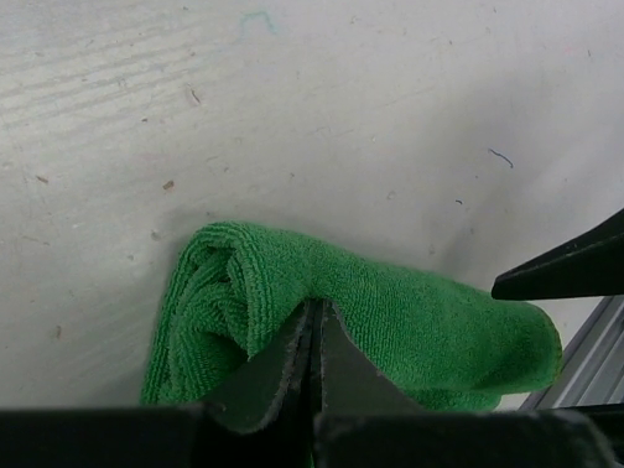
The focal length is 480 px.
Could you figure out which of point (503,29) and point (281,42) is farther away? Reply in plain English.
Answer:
It would be point (503,29).
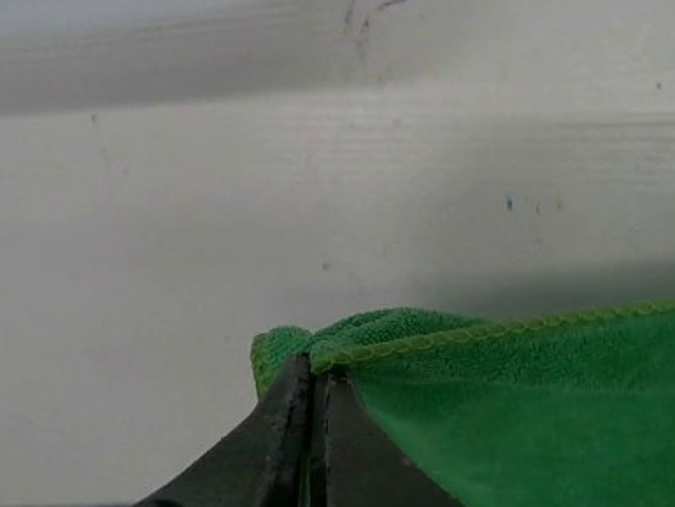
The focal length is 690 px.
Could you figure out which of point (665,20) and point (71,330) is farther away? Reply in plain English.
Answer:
It would be point (71,330).
